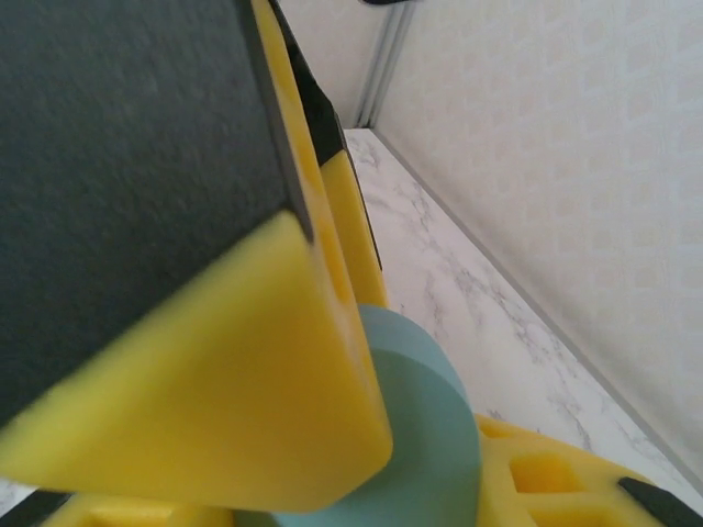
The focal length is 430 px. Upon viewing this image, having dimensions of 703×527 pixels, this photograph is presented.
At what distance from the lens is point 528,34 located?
0.559 meters

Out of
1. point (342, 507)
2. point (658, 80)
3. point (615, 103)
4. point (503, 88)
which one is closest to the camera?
point (342, 507)

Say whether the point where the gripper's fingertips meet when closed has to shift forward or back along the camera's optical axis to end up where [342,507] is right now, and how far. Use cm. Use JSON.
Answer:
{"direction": "back", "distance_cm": 2.6}

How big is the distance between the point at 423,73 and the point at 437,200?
0.729 ft

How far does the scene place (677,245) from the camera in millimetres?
460

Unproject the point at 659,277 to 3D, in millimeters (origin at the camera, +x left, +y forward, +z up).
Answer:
(-345, 481, -12)

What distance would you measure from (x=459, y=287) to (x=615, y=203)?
0.685 feet

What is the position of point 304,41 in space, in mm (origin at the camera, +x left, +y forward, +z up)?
(78, 715, 375)

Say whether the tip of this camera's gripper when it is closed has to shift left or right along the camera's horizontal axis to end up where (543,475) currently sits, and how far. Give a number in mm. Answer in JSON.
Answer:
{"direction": "right", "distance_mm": 29}

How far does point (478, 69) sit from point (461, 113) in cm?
6.7

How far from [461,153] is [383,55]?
0.251 m

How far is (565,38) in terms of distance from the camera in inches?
20.46

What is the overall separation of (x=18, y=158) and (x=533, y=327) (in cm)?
59.4

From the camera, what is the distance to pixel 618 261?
51.6 centimetres

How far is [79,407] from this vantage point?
47mm

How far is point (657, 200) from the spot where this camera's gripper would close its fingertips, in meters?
0.513

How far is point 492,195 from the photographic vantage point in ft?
2.166

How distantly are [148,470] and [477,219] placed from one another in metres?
0.689

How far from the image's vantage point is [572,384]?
51.3 centimetres

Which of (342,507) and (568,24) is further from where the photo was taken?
(568,24)

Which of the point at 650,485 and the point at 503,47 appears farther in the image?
the point at 503,47

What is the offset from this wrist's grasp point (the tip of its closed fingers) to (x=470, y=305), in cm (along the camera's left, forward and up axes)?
(-15.4, 46.9, -1.5)

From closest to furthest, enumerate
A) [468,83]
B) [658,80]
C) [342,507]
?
[342,507], [658,80], [468,83]

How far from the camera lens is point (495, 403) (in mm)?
465

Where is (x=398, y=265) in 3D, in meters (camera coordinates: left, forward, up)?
(-0.062, 0.580, 0.002)

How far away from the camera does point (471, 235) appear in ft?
2.242
